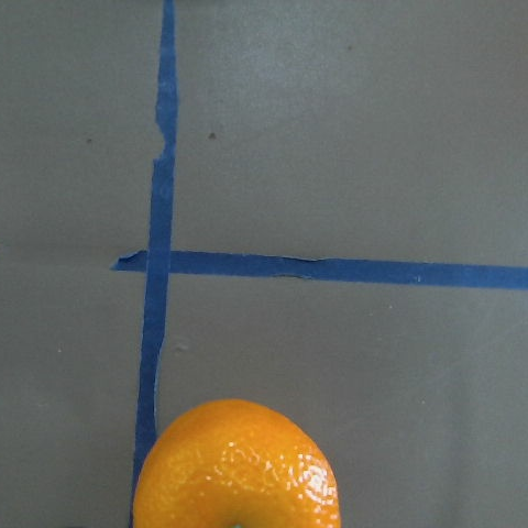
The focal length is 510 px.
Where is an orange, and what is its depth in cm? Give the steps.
Pixel: (232, 464)
Endpoints: (144, 463), (328, 463)
Apparent span = 328 - 144 = 184 px
Actual span ≈ 6.5 cm
Depth = focal length * actual span / apparent span = 510 * 6.5 / 184 = 18.0 cm
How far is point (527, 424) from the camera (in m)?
0.22
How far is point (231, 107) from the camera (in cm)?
22.9
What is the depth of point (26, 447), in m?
0.22
